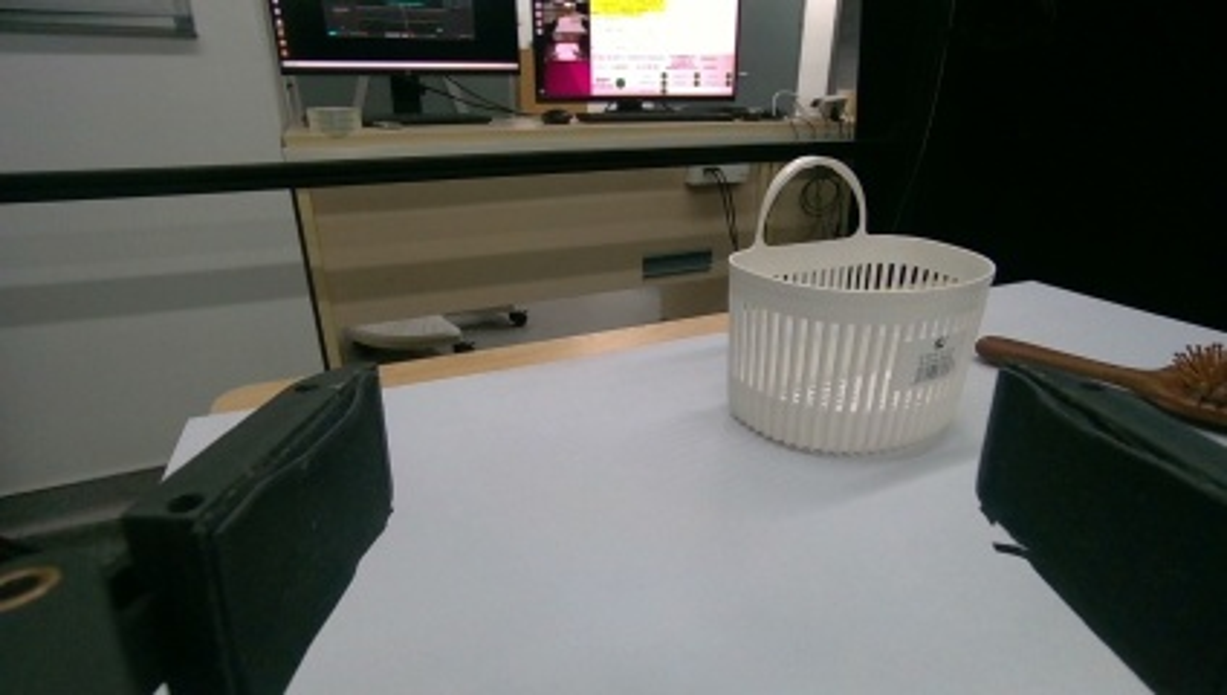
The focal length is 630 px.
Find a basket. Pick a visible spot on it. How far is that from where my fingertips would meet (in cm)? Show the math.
Where the fingertips would meet: at (667, 389), depth ≈ 11.4 cm
Basket: at (855, 348), depth ≈ 33.2 cm
Ahead = object depth − fingertip depth = 33.2 − 11.4 = 21.8 cm
Right of the fingertips ≈ 11.8 cm
Down from the fingertips ≈ -0.7 cm
Total distance = √(ahead² + right² + down²) = √(21.8² + 11.8² + (-0.7)²) = 24.8 cm
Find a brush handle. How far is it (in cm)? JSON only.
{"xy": [1072, 360], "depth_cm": 45.6}
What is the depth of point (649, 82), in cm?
182.0
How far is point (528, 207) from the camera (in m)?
1.493
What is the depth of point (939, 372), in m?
0.346
